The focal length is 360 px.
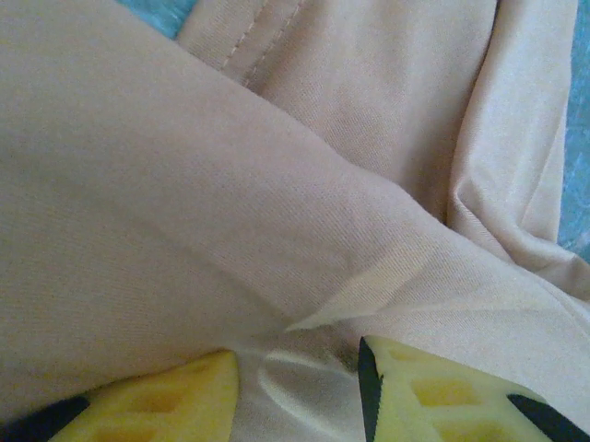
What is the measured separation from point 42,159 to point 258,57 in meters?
0.047

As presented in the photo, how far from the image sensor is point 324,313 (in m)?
0.096

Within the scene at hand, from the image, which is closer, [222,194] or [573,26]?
[222,194]

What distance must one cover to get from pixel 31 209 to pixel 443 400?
0.283ft

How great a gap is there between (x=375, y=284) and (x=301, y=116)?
4.7 centimetres

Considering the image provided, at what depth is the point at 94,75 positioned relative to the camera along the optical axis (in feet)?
0.217

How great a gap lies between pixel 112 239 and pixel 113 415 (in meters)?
0.032

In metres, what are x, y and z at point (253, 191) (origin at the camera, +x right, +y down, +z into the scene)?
(-0.008, -0.007, 0.078)

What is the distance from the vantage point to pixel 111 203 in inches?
2.79

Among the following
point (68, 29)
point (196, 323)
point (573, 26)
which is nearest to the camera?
point (68, 29)

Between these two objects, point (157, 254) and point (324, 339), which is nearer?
point (157, 254)

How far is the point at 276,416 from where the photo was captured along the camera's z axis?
102 millimetres

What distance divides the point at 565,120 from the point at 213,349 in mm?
149

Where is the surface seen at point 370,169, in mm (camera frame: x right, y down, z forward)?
(22, -14, 101)

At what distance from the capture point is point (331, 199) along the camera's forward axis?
83 millimetres

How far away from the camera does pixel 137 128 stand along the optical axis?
69 millimetres

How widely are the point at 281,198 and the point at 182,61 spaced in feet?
0.112

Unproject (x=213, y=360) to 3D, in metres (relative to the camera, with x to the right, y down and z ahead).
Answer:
(-0.018, 0.032, 0.083)

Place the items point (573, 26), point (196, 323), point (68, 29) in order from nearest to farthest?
point (68, 29) < point (196, 323) < point (573, 26)

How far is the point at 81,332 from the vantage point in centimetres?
7.3

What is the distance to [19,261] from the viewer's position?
67mm

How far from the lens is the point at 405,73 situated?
0.097m

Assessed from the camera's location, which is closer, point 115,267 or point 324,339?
point 115,267
